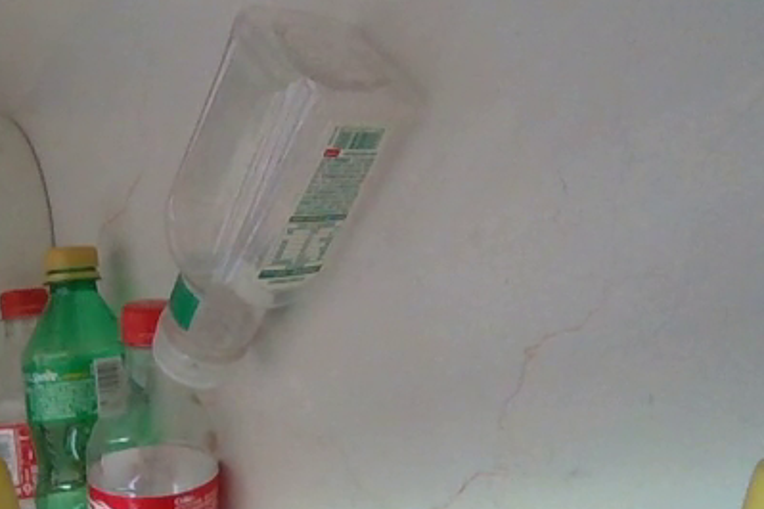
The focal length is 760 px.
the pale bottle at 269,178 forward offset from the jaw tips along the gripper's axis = 167 millimeters
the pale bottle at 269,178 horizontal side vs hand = Left
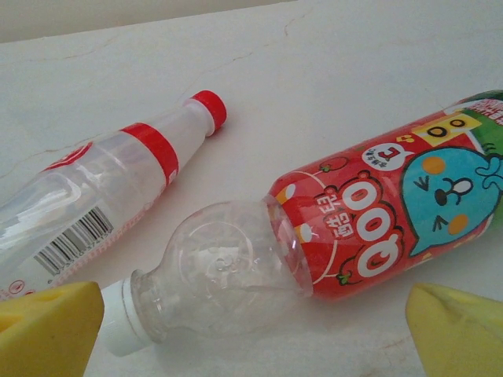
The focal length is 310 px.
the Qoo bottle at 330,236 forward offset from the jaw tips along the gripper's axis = 28 millimeters
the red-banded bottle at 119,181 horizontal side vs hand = Left
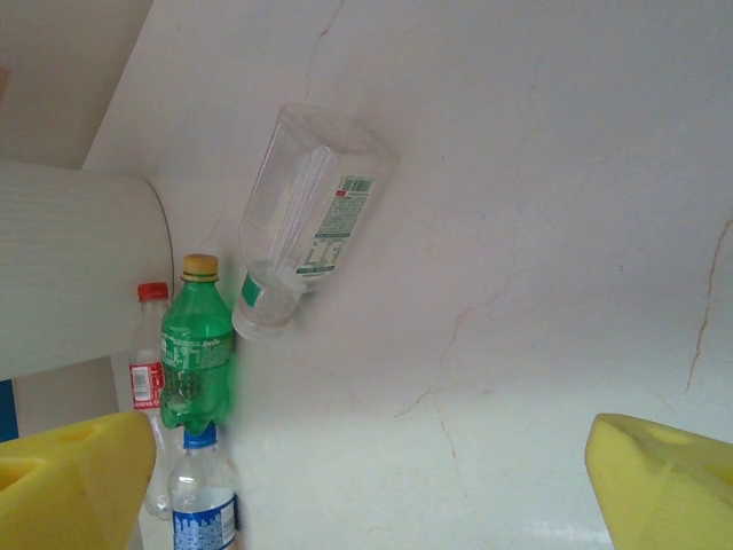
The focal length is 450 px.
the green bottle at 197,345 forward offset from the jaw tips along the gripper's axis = 255 millimeters
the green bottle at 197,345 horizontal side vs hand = Left
